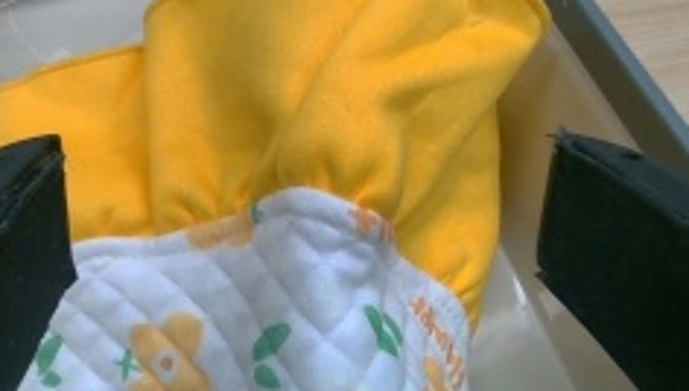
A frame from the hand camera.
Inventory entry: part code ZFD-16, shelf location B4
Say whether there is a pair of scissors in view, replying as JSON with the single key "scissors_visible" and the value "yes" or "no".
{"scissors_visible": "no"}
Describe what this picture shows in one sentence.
Two dark gripper jaws are positioned on either side of a yellow fabric item with a white quilted, flower-printed section, lying in a light-coloured container.
How far into the scene is the point at [205, 345], counting from the camera in inches?
6.1 in
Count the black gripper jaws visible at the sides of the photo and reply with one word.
Two
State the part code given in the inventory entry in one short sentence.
The part code is ZFD-16.
